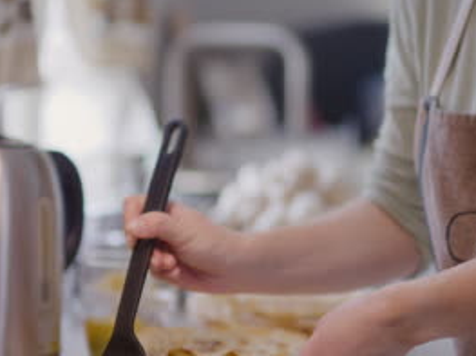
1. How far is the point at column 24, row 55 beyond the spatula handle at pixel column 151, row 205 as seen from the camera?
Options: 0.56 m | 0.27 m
0.56 m
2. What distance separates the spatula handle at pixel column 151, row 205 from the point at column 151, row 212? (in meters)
0.01 m
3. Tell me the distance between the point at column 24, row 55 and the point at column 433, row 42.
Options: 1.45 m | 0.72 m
0.72 m
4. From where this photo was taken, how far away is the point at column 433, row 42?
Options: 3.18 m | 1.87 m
1.87 m
